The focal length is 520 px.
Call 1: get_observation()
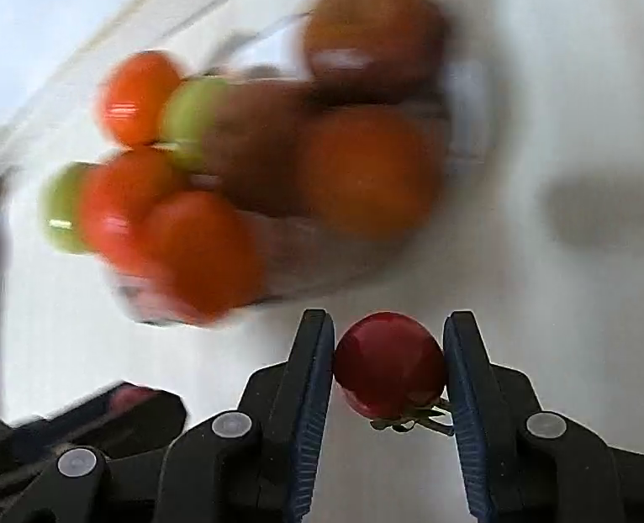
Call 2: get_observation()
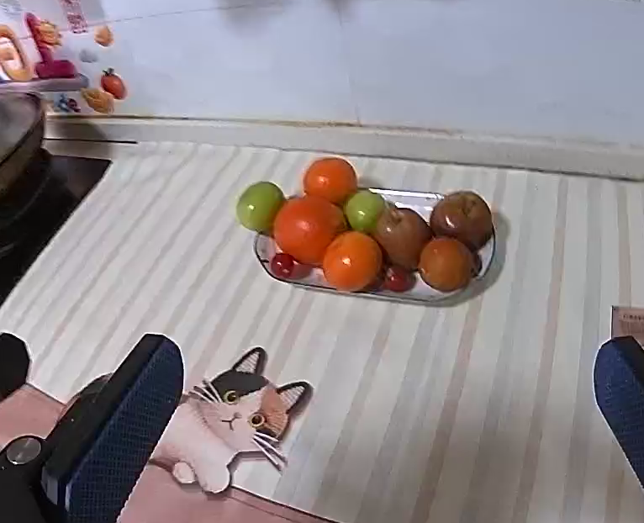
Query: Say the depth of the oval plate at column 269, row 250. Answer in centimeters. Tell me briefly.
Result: I'd estimate 61.2cm.
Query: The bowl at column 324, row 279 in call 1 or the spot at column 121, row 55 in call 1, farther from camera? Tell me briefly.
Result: the spot at column 121, row 55 in call 1
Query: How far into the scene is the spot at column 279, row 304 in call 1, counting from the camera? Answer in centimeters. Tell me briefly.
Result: I'd estimate 27.6cm.
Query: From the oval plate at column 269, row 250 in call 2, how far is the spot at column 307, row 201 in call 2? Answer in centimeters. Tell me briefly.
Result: I get 8.2cm.
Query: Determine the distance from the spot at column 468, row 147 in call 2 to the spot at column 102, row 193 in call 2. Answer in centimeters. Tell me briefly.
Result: Roughly 57.8cm in a straight line.
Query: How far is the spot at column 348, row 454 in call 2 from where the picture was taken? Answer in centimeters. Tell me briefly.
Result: That's 45.1cm.
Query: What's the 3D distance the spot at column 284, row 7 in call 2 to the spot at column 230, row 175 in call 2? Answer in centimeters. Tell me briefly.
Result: approx 26.4cm
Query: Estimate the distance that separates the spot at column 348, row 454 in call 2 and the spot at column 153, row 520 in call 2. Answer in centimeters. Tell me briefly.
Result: Around 20.1cm.
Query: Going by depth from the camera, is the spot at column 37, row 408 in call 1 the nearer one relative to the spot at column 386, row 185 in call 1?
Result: no
